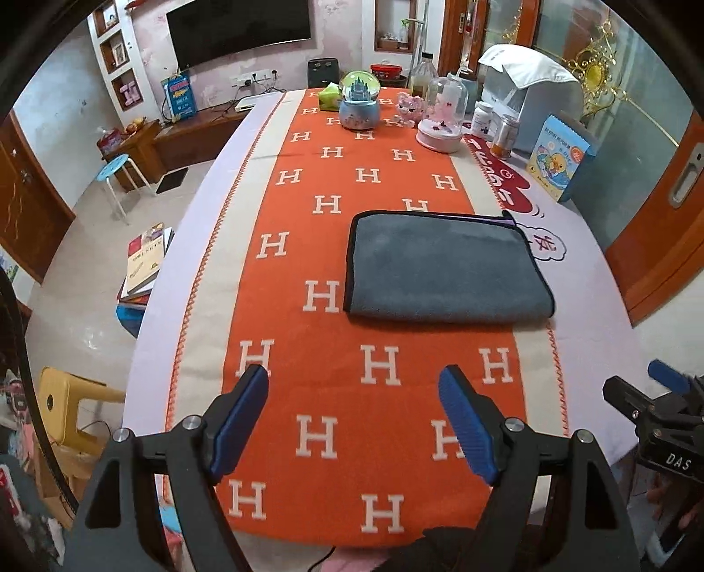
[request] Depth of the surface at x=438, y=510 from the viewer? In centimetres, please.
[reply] 21.9 cm.
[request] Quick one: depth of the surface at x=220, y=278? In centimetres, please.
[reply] 36.7 cm.
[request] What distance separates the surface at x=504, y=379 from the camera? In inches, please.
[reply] 11.4 in.
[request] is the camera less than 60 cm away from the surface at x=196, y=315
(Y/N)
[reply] Y.
